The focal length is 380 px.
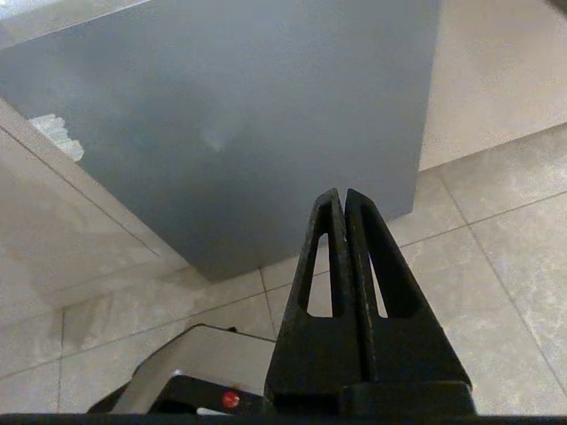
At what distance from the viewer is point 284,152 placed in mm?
775

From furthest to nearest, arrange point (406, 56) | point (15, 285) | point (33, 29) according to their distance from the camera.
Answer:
1. point (15, 285)
2. point (406, 56)
3. point (33, 29)

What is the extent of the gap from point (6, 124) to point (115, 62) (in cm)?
24.0

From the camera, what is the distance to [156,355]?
815 millimetres

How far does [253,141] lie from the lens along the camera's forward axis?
2.378 ft

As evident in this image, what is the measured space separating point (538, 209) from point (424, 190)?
12.46 inches

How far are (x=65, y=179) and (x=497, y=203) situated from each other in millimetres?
1076

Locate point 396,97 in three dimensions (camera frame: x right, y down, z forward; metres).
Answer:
(0.226, -0.229, 0.744)

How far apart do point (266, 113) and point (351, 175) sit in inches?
12.45

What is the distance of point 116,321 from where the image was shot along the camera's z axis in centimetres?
115.7

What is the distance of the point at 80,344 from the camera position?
1.150 meters

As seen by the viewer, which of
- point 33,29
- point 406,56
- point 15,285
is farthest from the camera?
point 15,285

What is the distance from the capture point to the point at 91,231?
0.895m

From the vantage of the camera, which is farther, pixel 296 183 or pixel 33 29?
pixel 296 183

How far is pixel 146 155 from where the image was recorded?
675mm

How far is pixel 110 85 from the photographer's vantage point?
0.555 meters

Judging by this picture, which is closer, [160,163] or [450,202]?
[160,163]

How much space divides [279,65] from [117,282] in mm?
806

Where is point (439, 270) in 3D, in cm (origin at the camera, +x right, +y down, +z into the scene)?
(42.8, 15.8, 101.1)

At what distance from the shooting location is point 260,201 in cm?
88.1

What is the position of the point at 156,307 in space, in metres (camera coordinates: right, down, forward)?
(-0.374, 0.283, 1.154)

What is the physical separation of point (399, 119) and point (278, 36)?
350 mm

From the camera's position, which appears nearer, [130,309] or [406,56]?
[406,56]
